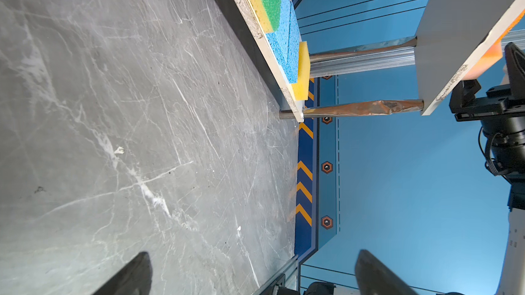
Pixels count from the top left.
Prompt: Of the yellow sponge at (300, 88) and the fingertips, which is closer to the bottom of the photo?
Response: the fingertips

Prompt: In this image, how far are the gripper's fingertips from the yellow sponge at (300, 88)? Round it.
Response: around 40 cm

